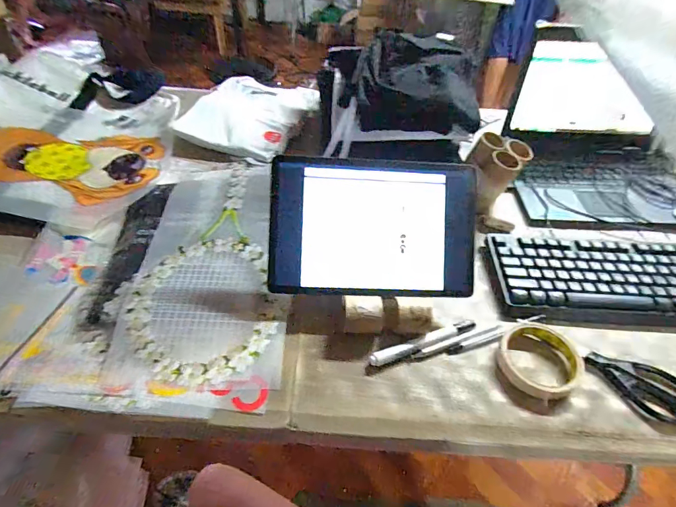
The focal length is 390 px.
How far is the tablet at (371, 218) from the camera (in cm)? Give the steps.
Edges: (268, 225), (474, 225)
True size across the view ≈ 25.0 cm
Size in the image = 474 - 268 = 206 px
Depth = focal length · true size / size in the image = 390 · 25.0 / 206 = 47.3 cm
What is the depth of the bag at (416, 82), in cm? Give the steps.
Edges: (352, 87), (475, 87)
True size across the view ≈ 19.1 cm
Size in the image = 475 - 352 = 123 px
Depth = focal length · true size / size in the image = 390 · 19.1 / 123 = 60.6 cm
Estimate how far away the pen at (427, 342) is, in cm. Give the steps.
Edges: (367, 363), (475, 324)
True size across the view ≈ 13.5 cm
Size in the image = √((475 - 367)² + (363 - 324)²) = 115 px
Depth = focal length · true size / size in the image = 390 · 13.5 / 115 = 45.8 cm
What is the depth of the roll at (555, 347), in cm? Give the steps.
Edges: (501, 337), (576, 386)
True size across the view ≈ 10.2 cm
Size in the image = √((576 - 501)² + (386 - 337)²) = 90 px
Depth = focal length · true size / size in the image = 390 · 10.2 / 90 = 44.2 cm
